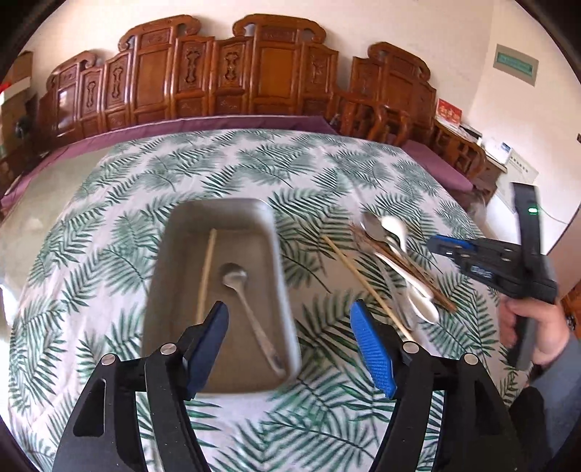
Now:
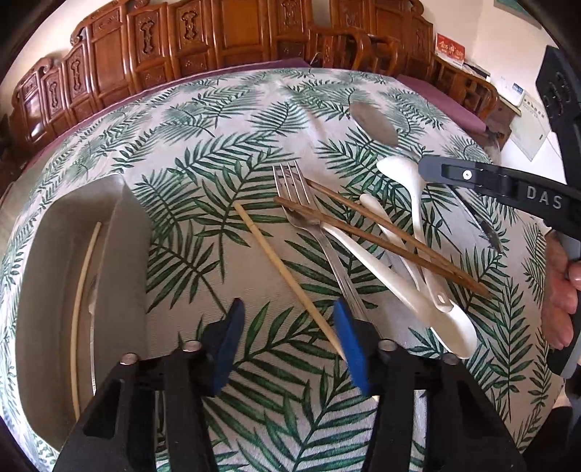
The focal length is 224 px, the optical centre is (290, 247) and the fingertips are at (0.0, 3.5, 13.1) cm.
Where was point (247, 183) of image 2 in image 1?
[326, 225]
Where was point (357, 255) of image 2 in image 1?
[395, 268]
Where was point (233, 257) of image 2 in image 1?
[328, 265]
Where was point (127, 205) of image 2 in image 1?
[272, 223]
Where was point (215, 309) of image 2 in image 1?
[325, 292]
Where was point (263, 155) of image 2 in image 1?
[330, 208]
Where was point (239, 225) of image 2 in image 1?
[327, 248]
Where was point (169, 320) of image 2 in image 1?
[297, 296]
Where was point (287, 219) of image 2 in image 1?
[355, 248]
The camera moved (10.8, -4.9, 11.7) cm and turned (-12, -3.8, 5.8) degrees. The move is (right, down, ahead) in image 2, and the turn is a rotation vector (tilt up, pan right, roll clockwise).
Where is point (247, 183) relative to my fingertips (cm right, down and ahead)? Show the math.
In image 1: (326, 225)
Lens distortion: small
Corrected for the turn = (326, 225) rotated by (12, 3.8, -5.8) degrees = (338, 171)
Shift in x = 338 - 247 = 91 px
Pixels from centre = 338 - 290 = 48 px
Depth = (focal length · move right - pixels from centre · move ahead) / shift = (224 · 10.8 - 48 · 11.7) / 91 = (2419.2 - 561.6) / 91 = 1857.6 / 91 = 20.4 cm
Right of the camera ≈ -4.1 cm
Down from the camera ≈ -6.1 cm
Offset = (right, down, depth) - fingertips = (-4.1, -6.1, 20.4) - (0.0, 3.5, 13.1) = (-4.1, -9.6, 7.3) cm
Between the fingers? no
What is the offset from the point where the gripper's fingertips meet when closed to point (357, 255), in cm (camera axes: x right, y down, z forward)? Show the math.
In image 1: (395, 268)
Lens distortion: too large to triangulate
Depth by eye ≈ 14.4 cm
Right of the camera ≈ 4.5 cm
Down from the camera ≈ 0.6 cm
Offset = (right, down, depth) - fingertips = (4.5, 0.6, 14.4) - (0.0, 3.5, 13.1) = (4.5, -2.9, 1.3) cm
Between the fingers? no
